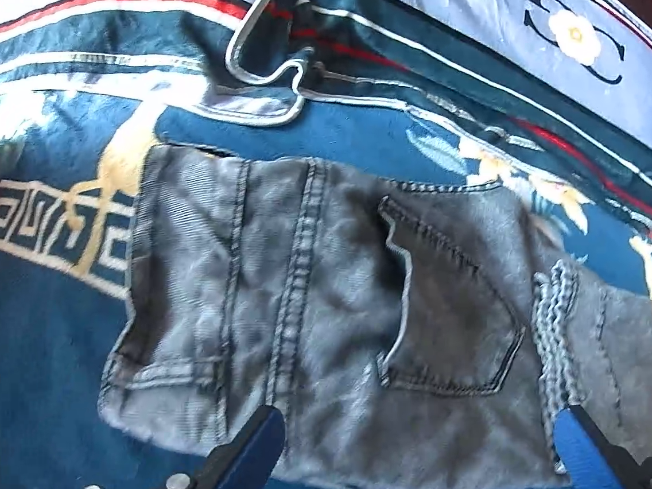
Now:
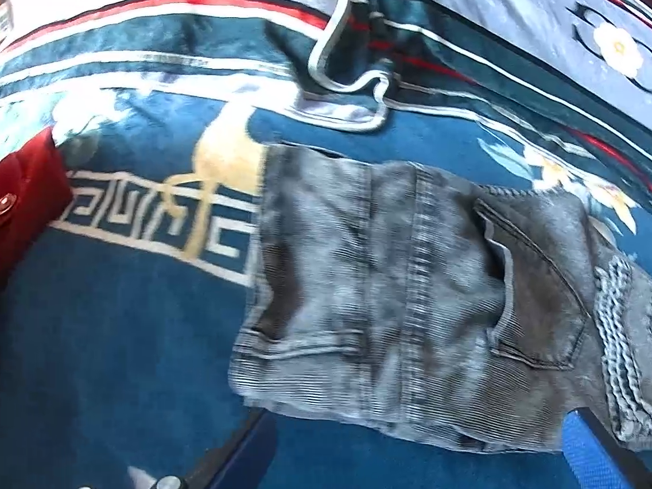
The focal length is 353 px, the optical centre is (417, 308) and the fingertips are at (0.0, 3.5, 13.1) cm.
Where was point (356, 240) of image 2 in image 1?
[226, 251]
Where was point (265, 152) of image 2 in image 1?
[146, 155]
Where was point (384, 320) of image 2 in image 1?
[248, 346]
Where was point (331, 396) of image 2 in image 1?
[187, 434]
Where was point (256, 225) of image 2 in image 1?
[131, 237]
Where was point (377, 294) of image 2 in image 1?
[244, 314]
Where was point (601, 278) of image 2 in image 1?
[542, 284]
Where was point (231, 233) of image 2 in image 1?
[122, 245]
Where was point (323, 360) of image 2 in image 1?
[181, 392]
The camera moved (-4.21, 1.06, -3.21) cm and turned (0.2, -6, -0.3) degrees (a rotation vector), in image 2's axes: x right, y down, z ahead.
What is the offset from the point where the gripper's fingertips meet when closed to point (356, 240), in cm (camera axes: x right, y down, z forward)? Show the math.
In image 1: (226, 251)
Lens distortion: too large to triangulate
Depth by eye ≈ 19.5 cm
Right of the camera ≈ -3.5 cm
Down from the camera ≈ -3.9 cm
Offset = (right, down, depth) − fingertips = (-3.5, -3.9, 19.5) − (0.0, 3.5, 13.1) = (-3.5, -7.4, 6.4) cm
Is that point where the fingertips would close? no
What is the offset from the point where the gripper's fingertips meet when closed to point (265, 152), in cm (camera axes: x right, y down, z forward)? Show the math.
In image 1: (146, 155)
Lens distortion: too large to triangulate
Depth by eye ≈ 19.0 cm
Right of the camera ≈ -9.5 cm
Down from the camera ≈ -9.7 cm
Offset = (right, down, depth) − fingertips = (-9.5, -9.7, 19.0) − (0.0, 3.5, 13.1) = (-9.5, -13.2, 5.9) cm
Is that point where the fingertips would close? no
